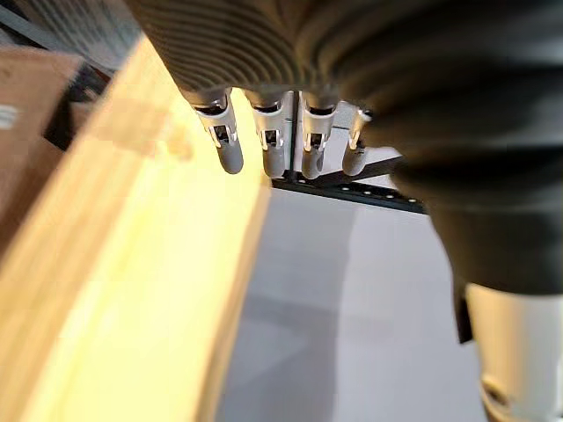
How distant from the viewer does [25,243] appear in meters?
0.139

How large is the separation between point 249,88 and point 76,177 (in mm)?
129

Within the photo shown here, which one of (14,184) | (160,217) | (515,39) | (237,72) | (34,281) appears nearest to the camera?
(515,39)

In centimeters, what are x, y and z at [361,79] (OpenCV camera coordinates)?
(1.5, -3.0, 5.8)

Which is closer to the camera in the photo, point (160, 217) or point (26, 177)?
point (160, 217)

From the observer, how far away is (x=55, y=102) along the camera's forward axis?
0.308 m

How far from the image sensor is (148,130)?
0.159 meters

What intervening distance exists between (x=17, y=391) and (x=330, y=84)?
0.557 feet

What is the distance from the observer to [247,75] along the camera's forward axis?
7.9 centimetres

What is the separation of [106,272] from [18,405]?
2.39 inches

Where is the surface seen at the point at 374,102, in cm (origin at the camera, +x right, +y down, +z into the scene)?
(1.9, -2.6, 6.1)

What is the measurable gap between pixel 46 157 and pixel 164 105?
245 millimetres

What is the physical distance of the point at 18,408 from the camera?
0.105m

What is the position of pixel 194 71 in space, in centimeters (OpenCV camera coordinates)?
(-2.9, -4.5, 8.1)

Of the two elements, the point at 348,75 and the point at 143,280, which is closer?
the point at 348,75

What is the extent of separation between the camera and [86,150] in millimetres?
159

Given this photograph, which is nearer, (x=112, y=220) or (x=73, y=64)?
(x=112, y=220)

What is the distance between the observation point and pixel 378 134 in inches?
2.48

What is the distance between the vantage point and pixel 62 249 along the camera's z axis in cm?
13.4

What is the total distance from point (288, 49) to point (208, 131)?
7.4 centimetres

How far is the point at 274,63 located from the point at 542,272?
3.02 inches

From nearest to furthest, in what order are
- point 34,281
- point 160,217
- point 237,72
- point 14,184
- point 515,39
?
point 515,39
point 237,72
point 34,281
point 160,217
point 14,184

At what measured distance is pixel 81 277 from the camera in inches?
4.99
